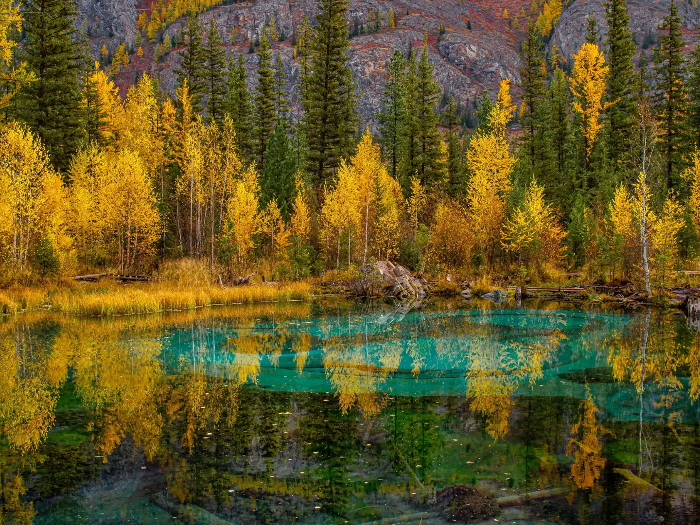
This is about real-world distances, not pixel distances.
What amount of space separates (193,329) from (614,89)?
123 feet

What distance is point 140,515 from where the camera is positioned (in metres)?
5.30

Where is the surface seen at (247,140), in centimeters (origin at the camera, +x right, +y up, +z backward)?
(-817, 974, -4748)

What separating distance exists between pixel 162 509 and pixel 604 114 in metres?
45.9

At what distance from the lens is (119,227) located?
2958 centimetres

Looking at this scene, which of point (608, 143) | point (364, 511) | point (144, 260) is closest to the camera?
point (364, 511)

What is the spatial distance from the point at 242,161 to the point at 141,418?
111ft

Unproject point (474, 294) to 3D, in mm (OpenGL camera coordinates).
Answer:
(5680, -1454, -26895)

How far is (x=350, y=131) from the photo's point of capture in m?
45.2

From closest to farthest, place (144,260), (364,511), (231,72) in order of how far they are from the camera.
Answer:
(364,511), (144,260), (231,72)

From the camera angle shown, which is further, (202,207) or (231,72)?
(231,72)

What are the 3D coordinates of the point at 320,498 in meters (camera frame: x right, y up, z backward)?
(-0.28, -2.22, -5.58)

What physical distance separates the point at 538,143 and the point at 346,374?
38.2m

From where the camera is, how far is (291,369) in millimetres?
11466

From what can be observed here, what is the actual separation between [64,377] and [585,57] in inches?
1736

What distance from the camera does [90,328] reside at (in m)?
16.9

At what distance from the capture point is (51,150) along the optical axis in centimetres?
3645

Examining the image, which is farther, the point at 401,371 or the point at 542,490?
the point at 401,371

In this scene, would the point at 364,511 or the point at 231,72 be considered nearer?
the point at 364,511

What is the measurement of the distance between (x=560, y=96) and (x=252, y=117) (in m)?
24.8

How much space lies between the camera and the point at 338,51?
149ft

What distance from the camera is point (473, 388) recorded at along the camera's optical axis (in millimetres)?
9785

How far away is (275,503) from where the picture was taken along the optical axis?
5.47 meters
